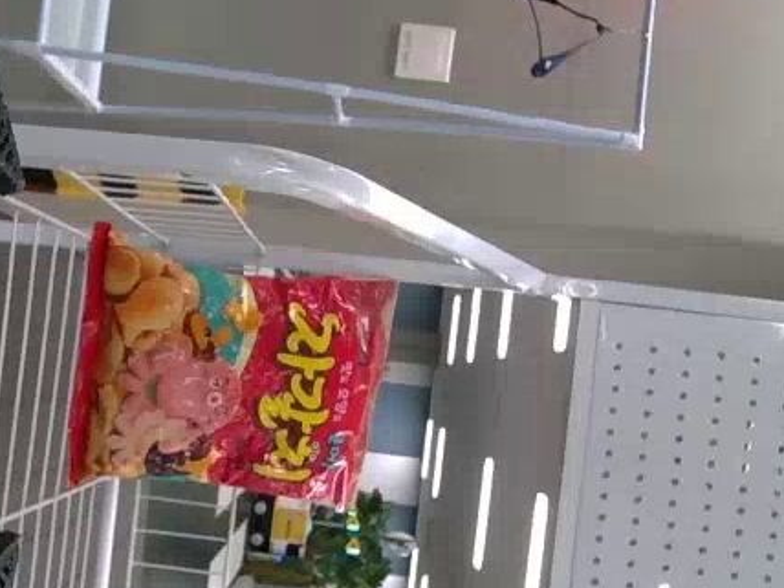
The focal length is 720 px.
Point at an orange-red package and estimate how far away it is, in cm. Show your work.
Location: (218, 378)
Endpoints: (79, 352), (374, 399)
Size in pixels = √((374 - 79)² + (399 - 352)²) = 299 px
Actual size ≈ 21.3 cm
Distance from the camera = focal length × actual size / size in pixels = 720 × 21.3 / 299 = 51.3 cm
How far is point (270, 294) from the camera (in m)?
0.488
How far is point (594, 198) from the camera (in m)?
1.520
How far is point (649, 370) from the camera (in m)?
0.535
